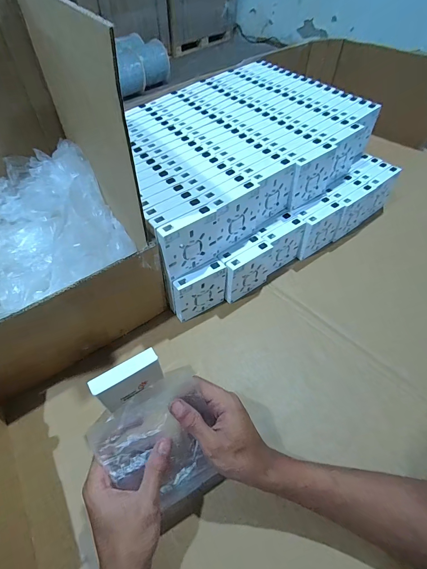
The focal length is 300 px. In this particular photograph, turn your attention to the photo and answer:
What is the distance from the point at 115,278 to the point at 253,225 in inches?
9.34

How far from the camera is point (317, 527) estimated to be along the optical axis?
0.341m

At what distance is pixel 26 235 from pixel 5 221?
5.0 cm

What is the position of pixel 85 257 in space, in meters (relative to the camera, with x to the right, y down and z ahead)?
(-0.185, -0.039, 0.426)

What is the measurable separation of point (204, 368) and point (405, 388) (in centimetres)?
28.1

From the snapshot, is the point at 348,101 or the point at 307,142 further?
the point at 348,101

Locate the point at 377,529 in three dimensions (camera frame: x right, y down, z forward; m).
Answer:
(0.158, 0.238, 0.296)

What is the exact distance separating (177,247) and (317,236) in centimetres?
29.1

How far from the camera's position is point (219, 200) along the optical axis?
43.5 centimetres

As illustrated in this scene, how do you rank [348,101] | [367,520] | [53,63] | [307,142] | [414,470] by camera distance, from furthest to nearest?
[348,101]
[307,142]
[53,63]
[414,470]
[367,520]

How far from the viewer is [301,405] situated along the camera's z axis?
0.427 meters

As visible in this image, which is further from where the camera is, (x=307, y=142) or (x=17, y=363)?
(x=307, y=142)

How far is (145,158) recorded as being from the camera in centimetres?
49.5

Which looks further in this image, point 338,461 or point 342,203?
point 342,203

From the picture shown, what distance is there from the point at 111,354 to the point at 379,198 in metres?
0.598

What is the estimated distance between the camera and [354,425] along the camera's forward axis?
1.349 feet

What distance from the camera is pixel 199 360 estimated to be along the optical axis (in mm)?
458

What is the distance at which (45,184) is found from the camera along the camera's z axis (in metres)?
0.493

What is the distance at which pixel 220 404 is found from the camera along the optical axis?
317 millimetres

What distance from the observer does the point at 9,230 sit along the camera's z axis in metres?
0.465

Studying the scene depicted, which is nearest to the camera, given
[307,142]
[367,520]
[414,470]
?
[367,520]

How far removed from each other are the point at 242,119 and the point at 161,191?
260 millimetres

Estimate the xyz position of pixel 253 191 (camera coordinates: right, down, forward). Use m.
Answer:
(0.057, -0.134, 0.456)
